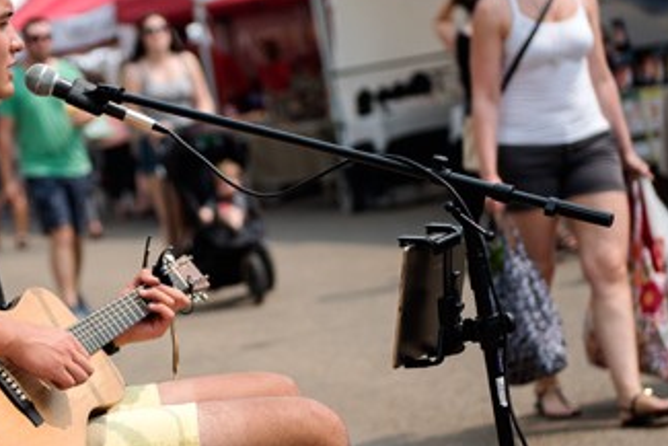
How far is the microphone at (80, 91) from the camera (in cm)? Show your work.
Opposite edges: (24, 78), (168, 129)
Physical size across the line of sight ~ 31.2 cm
Size in pixels = sqrt((168 - 24)**2 + (129 - 78)**2) = 153 px
Focal length ~ 1900 px
Depth = focal length * physical size / size in pixels = 1900 * 31.2 / 153 = 387.5 cm
